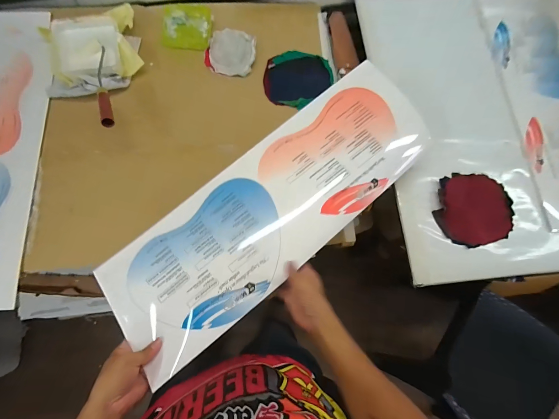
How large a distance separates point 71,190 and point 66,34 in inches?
15.44

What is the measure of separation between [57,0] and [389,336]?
1.701m

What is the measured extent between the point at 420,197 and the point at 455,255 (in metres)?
0.152

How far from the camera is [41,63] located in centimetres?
69.6

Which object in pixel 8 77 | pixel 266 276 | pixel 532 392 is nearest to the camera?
pixel 266 276

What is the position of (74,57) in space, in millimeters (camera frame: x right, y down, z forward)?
(-513, -379, 674)

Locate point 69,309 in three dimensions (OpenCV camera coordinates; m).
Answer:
(-0.780, 0.373, 1.000)

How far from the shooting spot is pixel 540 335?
2.892ft

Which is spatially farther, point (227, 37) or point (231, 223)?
point (227, 37)

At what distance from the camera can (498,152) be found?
0.696 metres

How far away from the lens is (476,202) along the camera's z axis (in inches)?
25.74

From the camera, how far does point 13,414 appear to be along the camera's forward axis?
3.769 feet

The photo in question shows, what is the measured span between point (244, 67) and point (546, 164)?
82.2 centimetres

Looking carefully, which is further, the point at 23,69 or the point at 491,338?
the point at 491,338

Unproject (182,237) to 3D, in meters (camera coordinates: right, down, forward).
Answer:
(-0.182, 0.053, 0.506)

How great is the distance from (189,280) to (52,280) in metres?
0.875

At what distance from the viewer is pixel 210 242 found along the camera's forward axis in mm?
492

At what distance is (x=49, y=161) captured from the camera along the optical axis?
65.5 centimetres

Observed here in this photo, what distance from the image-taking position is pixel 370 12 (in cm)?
79.4

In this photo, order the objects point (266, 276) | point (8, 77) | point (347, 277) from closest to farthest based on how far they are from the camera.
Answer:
point (266, 276), point (8, 77), point (347, 277)

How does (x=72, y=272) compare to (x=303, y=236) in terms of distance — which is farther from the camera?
(x=72, y=272)

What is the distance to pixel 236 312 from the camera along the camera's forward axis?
455mm

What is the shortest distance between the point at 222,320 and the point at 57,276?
0.936 metres
